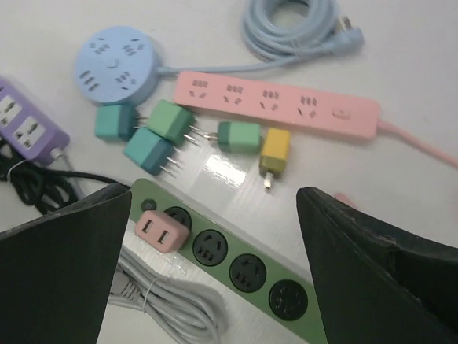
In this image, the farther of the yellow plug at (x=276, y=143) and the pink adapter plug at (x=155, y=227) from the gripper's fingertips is the yellow plug.
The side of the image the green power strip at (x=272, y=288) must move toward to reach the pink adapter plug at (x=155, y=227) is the left.
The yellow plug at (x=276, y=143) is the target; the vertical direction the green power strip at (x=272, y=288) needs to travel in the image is up.
